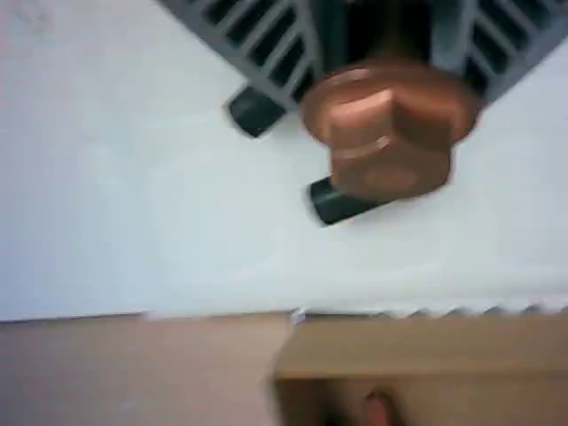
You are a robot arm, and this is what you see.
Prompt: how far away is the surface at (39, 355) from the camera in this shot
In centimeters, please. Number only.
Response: 26.5

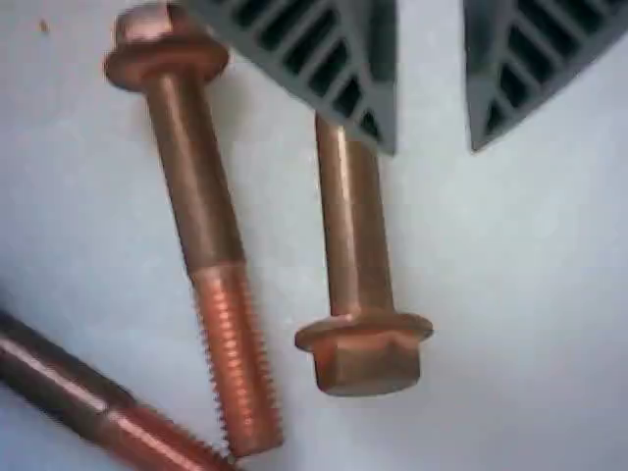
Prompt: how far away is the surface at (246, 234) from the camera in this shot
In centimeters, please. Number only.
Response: 16.7

